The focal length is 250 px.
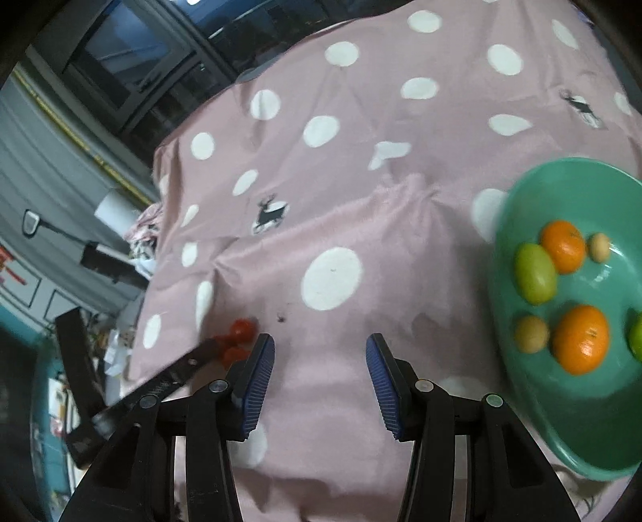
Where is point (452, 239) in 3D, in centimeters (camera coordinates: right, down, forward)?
(10.3, -2.8, 17.1)

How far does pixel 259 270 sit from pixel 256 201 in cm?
16.6

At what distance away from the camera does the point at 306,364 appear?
21.3 centimetres

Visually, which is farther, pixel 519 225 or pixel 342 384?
pixel 342 384

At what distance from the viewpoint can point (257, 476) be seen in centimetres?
16.0

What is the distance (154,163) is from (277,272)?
0.514 metres

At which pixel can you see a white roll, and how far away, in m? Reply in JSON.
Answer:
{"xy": [116, 209], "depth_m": 0.803}

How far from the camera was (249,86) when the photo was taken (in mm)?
398

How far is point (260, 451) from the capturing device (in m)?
0.184

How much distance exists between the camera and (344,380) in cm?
18.7

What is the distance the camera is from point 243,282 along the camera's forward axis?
312 millimetres

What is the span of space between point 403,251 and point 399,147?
15.7 centimetres

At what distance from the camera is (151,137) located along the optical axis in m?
0.946

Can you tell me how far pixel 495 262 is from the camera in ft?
0.331

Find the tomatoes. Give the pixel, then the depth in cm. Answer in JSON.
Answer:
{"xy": [239, 331], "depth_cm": 25.2}

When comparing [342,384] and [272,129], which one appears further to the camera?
[272,129]

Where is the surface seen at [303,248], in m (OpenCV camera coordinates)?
(-0.019, -0.030, 0.280)

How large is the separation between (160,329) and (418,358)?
414mm

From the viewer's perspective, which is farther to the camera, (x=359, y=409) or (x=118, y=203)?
(x=118, y=203)

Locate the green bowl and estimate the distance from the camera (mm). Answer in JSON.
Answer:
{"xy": [521, 344], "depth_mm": 116}
